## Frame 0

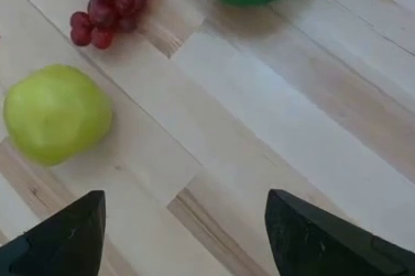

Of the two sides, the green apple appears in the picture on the left.
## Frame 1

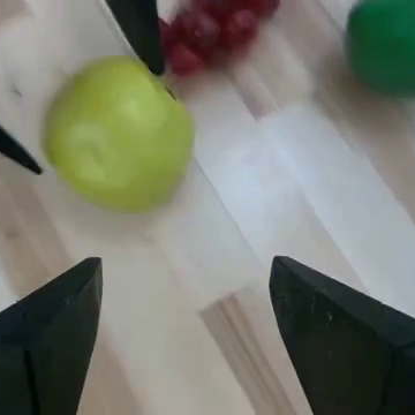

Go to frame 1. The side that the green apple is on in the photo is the left.
